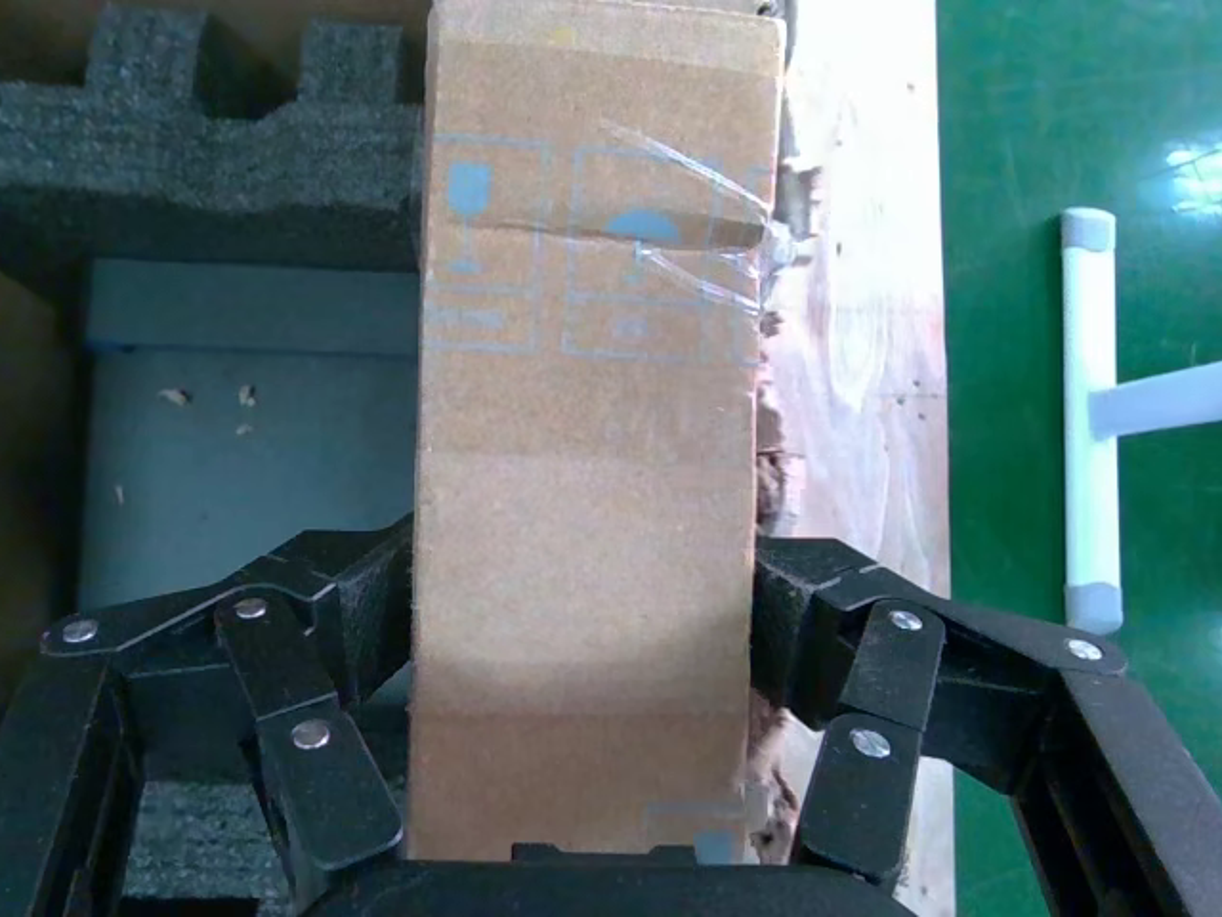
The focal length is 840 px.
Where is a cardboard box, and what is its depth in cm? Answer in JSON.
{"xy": [585, 362], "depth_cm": 12.0}
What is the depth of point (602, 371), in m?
0.120
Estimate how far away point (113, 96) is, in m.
0.315
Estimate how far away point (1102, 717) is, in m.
0.091
